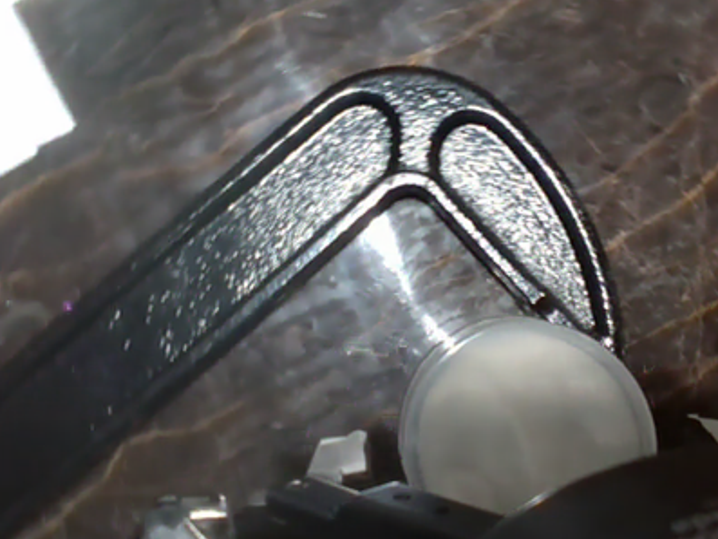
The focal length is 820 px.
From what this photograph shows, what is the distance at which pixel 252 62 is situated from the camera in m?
0.299

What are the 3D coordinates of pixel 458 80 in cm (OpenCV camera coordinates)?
(3.4, -6.5, 28.1)

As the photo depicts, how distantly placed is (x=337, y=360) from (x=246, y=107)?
0.098 meters

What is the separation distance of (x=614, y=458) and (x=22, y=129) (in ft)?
0.761

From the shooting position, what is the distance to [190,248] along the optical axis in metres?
0.290

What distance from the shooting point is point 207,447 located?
0.971ft

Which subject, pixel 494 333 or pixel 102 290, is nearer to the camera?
pixel 494 333

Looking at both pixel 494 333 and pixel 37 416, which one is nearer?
pixel 494 333

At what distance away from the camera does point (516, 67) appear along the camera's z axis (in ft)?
0.967

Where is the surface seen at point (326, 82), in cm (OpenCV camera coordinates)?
(-1.2, -6.8, 29.8)

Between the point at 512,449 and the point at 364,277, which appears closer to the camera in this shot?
the point at 512,449

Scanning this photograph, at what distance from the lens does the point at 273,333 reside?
29.6 centimetres

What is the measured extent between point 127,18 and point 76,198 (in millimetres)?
68

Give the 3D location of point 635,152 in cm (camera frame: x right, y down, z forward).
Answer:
(9.9, -4.2, 29.2)

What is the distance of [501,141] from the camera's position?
281 mm

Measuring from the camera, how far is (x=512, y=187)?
28.0cm

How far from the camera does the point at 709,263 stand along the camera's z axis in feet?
0.953

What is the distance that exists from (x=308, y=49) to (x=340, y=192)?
0.056 metres

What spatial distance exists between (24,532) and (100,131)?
147 millimetres

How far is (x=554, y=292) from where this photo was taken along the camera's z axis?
0.277 metres

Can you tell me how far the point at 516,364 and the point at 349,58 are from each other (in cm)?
13.6
